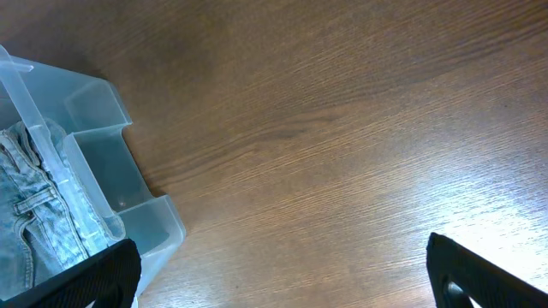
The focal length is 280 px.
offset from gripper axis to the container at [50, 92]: Left by 251 millimetres / up by 4 millimetres.
